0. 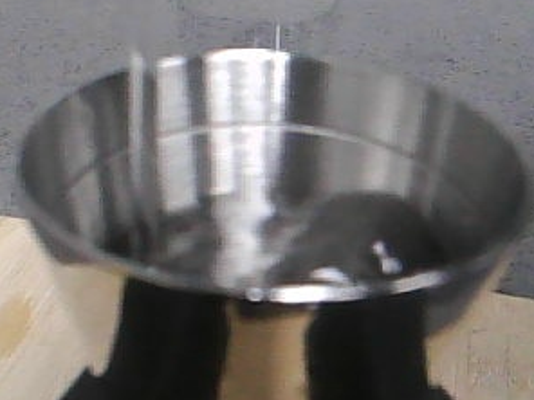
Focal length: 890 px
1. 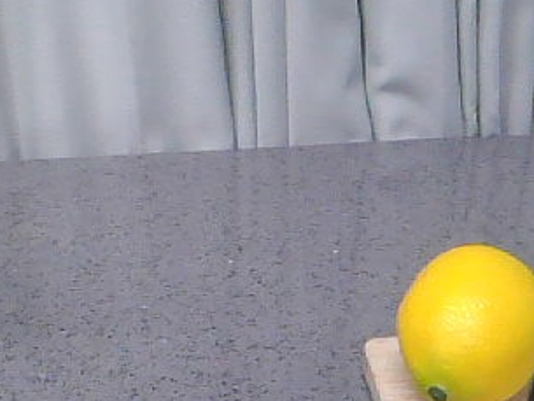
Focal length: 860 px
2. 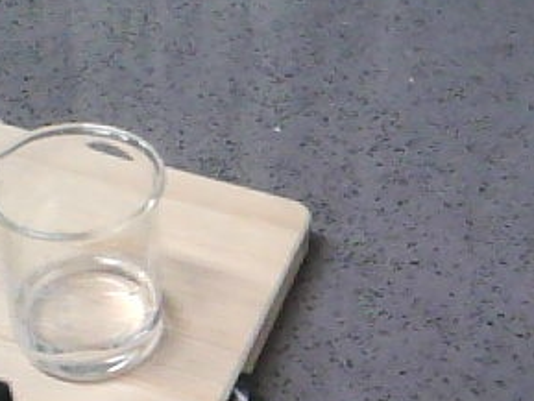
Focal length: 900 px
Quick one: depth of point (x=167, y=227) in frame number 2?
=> 322 mm
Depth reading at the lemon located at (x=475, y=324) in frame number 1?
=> 385 mm
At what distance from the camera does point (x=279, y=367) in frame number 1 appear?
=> 477 mm
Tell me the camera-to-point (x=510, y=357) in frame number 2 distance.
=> 307 mm
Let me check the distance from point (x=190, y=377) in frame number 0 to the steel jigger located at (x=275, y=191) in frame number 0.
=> 40 mm
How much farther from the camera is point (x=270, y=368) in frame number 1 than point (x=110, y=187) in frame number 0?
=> 380 mm
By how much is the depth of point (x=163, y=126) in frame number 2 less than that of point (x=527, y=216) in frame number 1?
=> 235 mm
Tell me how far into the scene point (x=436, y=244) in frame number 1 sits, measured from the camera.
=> 598 mm
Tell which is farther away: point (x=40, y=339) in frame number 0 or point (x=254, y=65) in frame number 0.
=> point (x=40, y=339) in frame number 0
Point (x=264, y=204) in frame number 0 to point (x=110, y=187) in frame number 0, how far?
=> 20 mm
